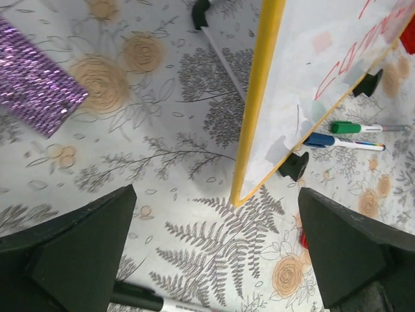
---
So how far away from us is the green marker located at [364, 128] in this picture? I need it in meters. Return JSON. {"answer_m": 0.316}
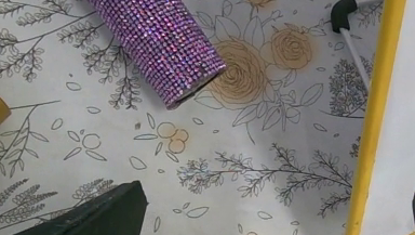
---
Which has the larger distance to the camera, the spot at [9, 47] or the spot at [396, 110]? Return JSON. {"answer": "spot at [9, 47]"}
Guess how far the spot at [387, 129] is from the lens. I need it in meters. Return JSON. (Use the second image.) {"answer_m": 0.174}
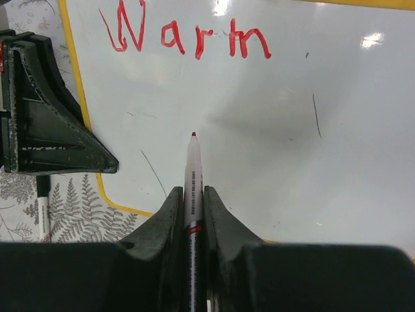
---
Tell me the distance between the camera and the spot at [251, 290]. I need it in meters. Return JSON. {"answer_m": 0.036}
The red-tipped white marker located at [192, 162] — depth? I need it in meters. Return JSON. {"answer_m": 0.144}
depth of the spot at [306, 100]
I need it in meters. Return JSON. {"answer_m": 0.184}
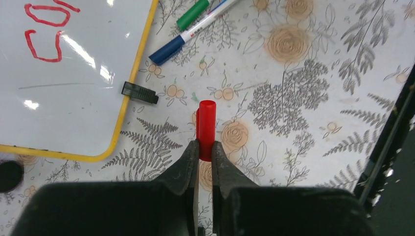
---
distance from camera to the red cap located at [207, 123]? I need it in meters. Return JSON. {"answer_m": 0.134}
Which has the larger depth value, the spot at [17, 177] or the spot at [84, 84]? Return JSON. {"answer": "spot at [17, 177]"}
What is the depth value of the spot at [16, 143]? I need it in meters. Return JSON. {"answer_m": 0.168}
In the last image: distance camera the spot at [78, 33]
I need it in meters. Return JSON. {"answer_m": 0.185}
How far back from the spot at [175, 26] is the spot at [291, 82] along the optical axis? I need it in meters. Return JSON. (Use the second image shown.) {"answer_m": 0.046}
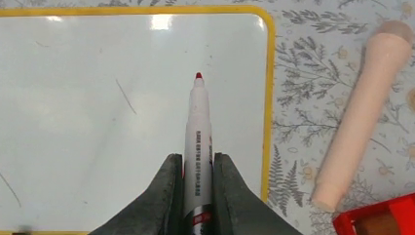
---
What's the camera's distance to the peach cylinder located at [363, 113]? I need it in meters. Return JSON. {"answer_m": 0.437}
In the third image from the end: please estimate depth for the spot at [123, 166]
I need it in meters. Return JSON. {"answer_m": 0.256}
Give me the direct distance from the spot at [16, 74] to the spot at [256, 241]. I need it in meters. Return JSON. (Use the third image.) {"answer_m": 0.197}
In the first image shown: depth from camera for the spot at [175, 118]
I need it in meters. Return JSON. {"answer_m": 0.218}
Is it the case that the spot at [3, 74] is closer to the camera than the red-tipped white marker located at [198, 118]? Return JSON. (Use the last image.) {"answer": false}
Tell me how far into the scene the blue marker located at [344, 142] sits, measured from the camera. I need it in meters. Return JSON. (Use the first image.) {"answer_m": 0.299}
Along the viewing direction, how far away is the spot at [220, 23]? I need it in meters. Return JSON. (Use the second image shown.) {"answer_m": 0.273}
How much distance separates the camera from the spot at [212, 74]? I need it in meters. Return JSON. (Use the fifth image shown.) {"answer_m": 0.337}
